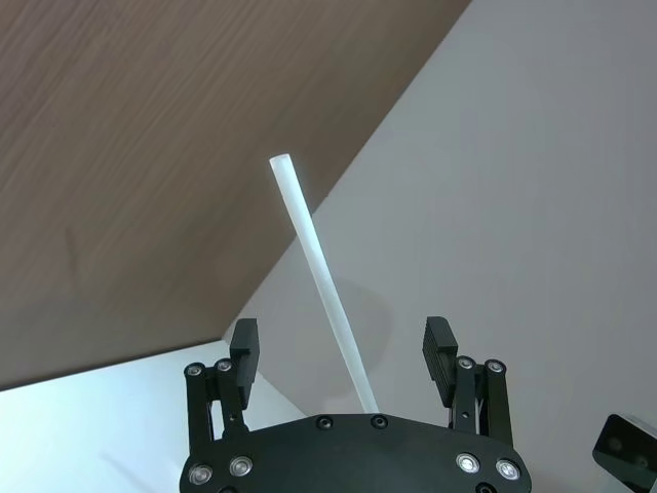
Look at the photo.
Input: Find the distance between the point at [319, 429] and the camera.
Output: Somewhere near 5.2 in.
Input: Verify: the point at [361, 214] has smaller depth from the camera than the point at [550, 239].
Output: No
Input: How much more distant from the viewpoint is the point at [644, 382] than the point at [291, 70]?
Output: Close to 6.2 in.
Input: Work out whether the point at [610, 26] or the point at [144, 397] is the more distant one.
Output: The point at [610, 26] is the farther one.
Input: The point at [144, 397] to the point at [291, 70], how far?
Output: I get 17.4 in.
